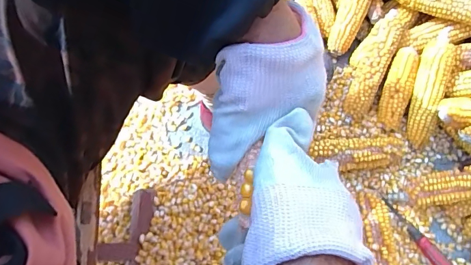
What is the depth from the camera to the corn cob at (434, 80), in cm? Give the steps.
Edge pixels: (447, 27), (420, 147)
Physical span across the line of sight ≈ 19.4 cm
Span in the image = √((447 − 420)² + (147 − 27)²) = 123 px
Focal length ≈ 380 px
Distance from the camera = focal length × physical span ÷ span in the image = 380 × 19.4 ÷ 123 = 59.9 cm
